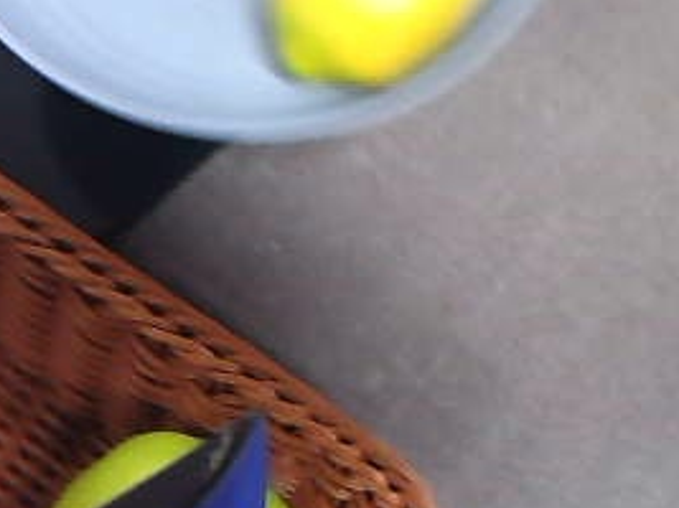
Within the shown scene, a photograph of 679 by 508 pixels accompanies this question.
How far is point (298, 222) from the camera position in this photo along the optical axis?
41.5 cm

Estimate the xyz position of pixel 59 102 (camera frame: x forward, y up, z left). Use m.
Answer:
(0.428, 0.054, 0.096)

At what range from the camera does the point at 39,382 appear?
15.31 inches

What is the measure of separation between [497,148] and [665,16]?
0.09 meters

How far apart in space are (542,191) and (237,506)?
32.4 cm

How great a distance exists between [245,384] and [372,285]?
0.09 metres

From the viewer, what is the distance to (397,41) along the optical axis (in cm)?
38.9

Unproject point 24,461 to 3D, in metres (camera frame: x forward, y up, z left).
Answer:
(0.382, -0.064, 0.095)

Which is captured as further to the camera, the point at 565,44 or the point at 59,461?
the point at 565,44

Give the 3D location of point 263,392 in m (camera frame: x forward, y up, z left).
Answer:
(0.329, -0.038, 0.020)

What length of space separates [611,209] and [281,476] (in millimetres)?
157

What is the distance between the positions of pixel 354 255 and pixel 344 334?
0.095ft

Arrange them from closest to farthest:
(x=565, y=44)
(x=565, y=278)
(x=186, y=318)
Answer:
(x=186, y=318) < (x=565, y=278) < (x=565, y=44)

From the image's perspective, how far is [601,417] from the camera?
0.39 meters

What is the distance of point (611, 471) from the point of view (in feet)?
1.25

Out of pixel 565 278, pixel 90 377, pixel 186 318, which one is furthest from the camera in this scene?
pixel 565 278

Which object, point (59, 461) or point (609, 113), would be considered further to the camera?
point (609, 113)

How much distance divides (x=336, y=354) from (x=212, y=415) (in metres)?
0.07

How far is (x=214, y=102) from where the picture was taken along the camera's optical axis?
1.320 ft

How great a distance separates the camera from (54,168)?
42.0 centimetres

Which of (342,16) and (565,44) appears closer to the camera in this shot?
(342,16)

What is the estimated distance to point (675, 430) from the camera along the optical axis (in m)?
0.38

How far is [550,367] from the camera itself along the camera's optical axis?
394mm
